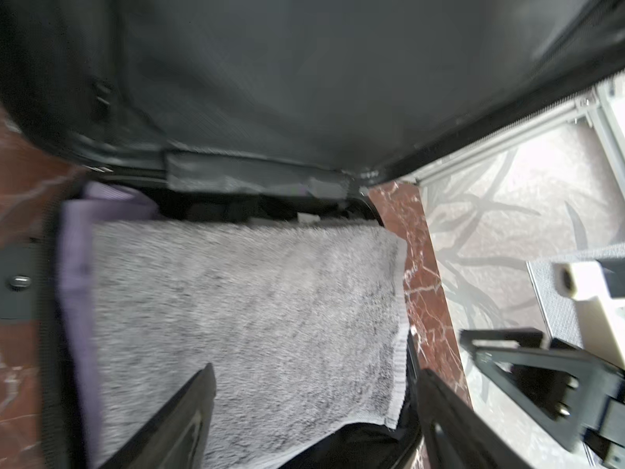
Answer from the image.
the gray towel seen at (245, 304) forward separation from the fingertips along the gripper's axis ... 4.7 inches
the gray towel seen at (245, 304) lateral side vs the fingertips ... Left
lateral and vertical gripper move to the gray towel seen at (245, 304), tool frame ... 2.3 inches to the left and 2.7 inches down
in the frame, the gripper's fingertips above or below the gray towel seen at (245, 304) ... Below
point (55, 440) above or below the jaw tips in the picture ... Below
